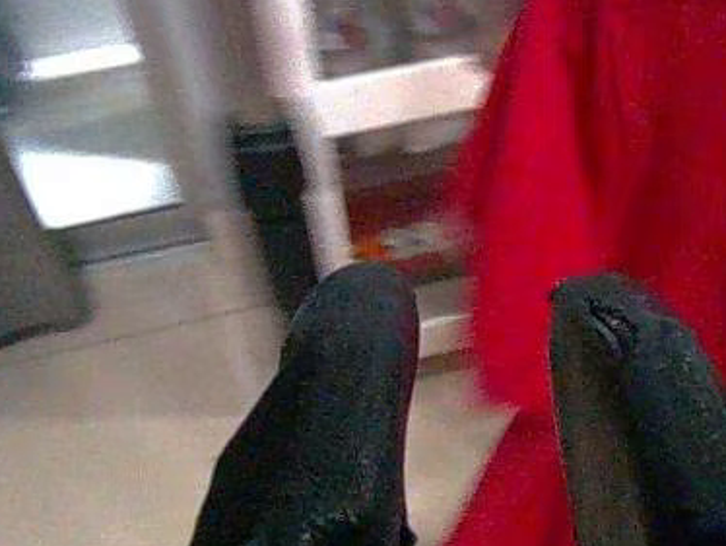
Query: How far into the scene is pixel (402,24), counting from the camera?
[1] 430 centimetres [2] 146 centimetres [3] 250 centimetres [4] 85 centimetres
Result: [4] 85 centimetres
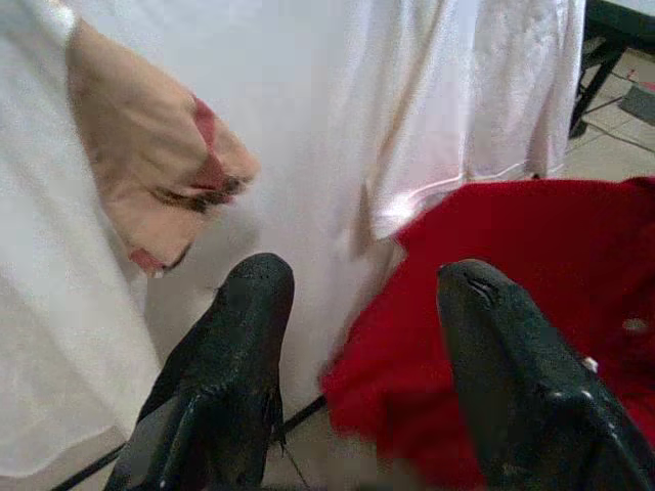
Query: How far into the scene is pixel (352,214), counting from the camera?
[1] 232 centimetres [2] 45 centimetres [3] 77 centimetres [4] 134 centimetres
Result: [2] 45 centimetres
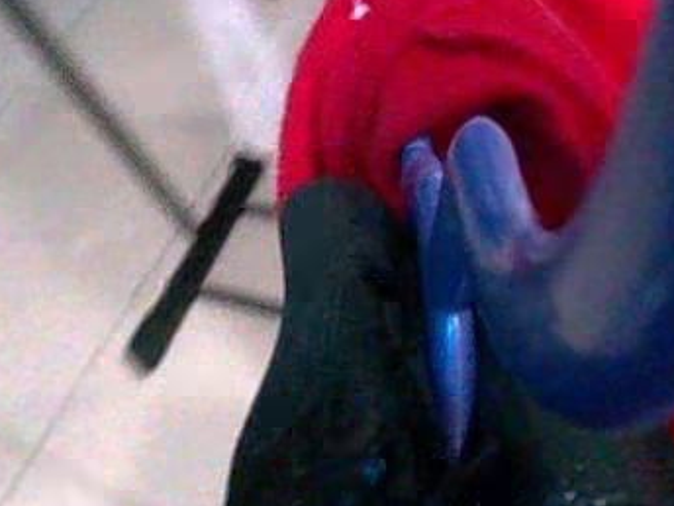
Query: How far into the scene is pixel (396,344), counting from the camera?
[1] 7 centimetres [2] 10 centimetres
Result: [1] 7 centimetres
